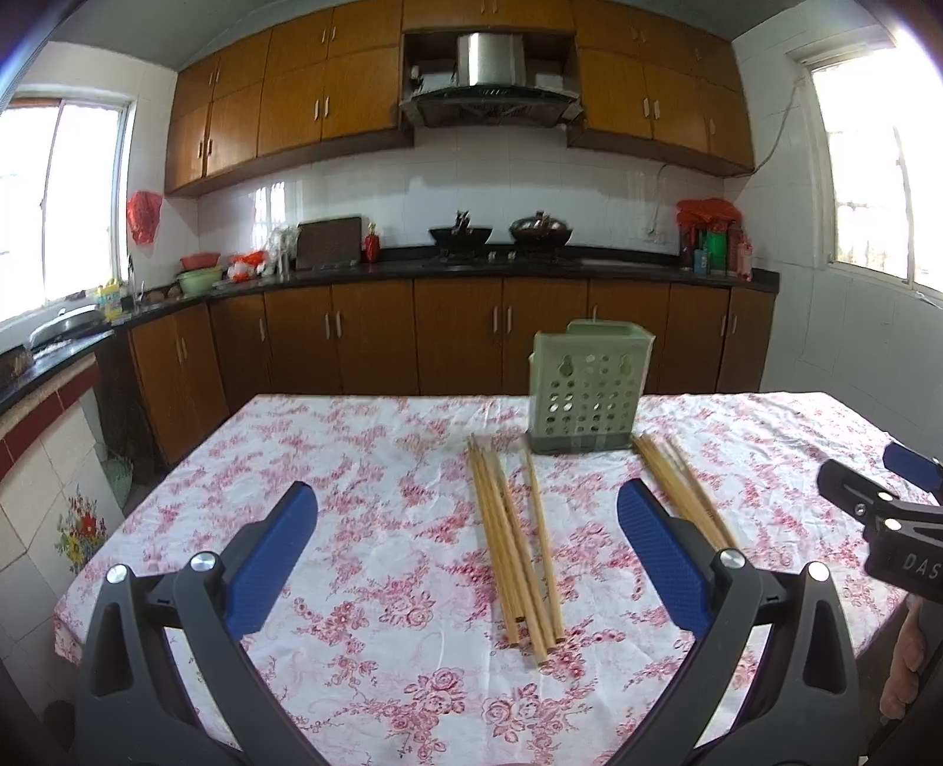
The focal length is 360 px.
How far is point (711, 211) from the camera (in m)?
1.594
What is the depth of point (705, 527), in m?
0.267
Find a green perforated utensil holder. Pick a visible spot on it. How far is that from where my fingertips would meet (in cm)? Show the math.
Where the fingertips would meet: pixel (468, 479), depth ≈ 13.1 cm
Green perforated utensil holder: pixel (590, 389), depth ≈ 37.9 cm
Forward = object depth - fingertip depth = 37.9 - 13.1 = 24.8 cm
Right of the fingertips ≈ 13.1 cm
Down from the fingertips ≈ -2.9 cm
Straight-line distance = √(forward² + right² + down²) = √(24.8² + 13.1² + (-2.9)²) = 28.2 cm
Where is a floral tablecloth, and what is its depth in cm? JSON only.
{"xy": [354, 472], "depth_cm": 37.5}
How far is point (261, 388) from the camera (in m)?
1.678
